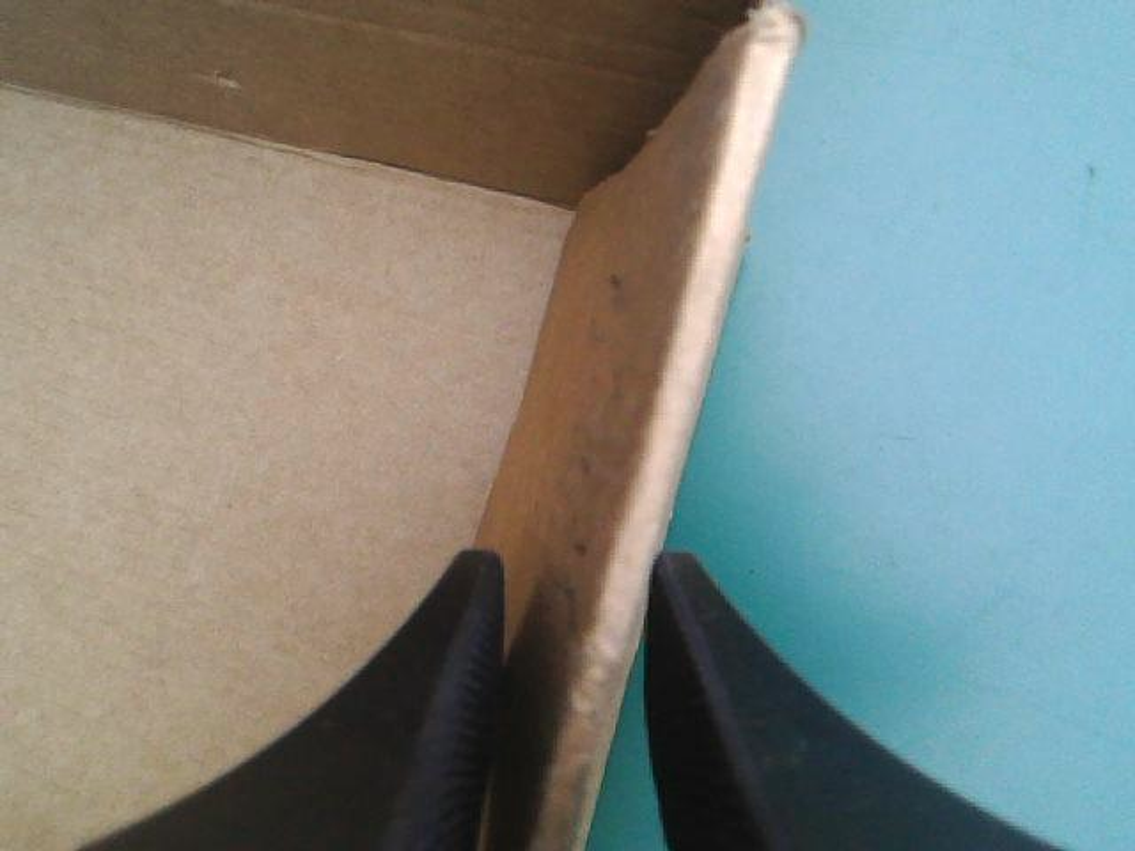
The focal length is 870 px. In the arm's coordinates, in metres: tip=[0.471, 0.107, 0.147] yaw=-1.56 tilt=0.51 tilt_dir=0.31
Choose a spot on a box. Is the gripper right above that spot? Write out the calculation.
Box: pixel (364, 300)
Where the gripper would land: (575, 614)
Offset right in the image ≈ -0.061 m
Offset up in the image ≈ 0.061 m
Image right, in the arm's axes = (cos(yaw), sin(yaw)) = (cos(-1.56), sin(-1.56)) = (0.011, -1.000)
Image up, in the arm's axes = (-sin(yaw), cos(yaw)) = (1.000, 0.011)
Move = offset right × image right + offset up × image up = -0.061 × (0.011, -1.000) + 0.061 × (1.000, 0.011) = (0.060, 0.062) m
New position = tip + move = (0.471, 0.107) + (0.060, 0.062) = (0.531, 0.169) m
Length of the move = √(0.060² + 0.062²) = 0.086 m
Lined up (within 0.02 m)? 0.086 ≥ 0.02, so no
